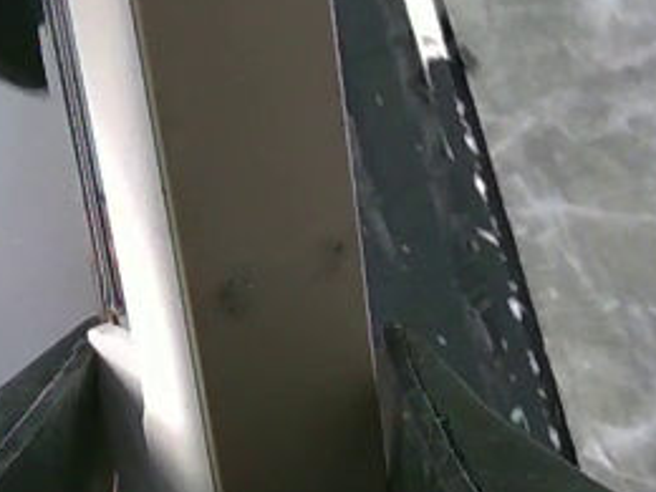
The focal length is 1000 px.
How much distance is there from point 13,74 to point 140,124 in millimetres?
38

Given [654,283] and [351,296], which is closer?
[351,296]

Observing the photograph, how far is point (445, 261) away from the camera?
1.022 feet

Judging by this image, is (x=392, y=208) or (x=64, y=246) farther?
(x=64, y=246)

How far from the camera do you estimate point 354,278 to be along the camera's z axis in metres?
0.12

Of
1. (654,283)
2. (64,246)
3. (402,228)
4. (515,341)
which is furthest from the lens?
(64,246)

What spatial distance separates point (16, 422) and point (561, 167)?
0.689 feet

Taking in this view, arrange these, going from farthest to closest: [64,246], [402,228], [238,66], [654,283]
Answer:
1. [64,246]
2. [402,228]
3. [654,283]
4. [238,66]

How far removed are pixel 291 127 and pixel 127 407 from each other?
4.1cm

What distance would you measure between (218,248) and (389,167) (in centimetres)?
22.5

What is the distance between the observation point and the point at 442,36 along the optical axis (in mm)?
308

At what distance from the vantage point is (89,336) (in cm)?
12.9

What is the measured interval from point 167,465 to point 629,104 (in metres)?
0.20

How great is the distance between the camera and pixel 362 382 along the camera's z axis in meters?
0.12

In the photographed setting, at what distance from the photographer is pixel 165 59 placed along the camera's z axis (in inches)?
3.75

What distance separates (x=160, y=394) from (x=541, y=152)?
202 mm

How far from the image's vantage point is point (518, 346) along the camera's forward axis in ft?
0.97

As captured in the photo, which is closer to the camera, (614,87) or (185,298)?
(185,298)

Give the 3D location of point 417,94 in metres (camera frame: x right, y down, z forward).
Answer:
(0.028, -0.048, 0.315)

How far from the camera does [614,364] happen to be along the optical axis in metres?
0.28

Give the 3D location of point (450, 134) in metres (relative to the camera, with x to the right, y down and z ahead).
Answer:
(0.037, -0.034, 0.308)

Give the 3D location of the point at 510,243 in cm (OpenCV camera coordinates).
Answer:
(5.4, -0.1, 29.8)

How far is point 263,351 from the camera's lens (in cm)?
10.9
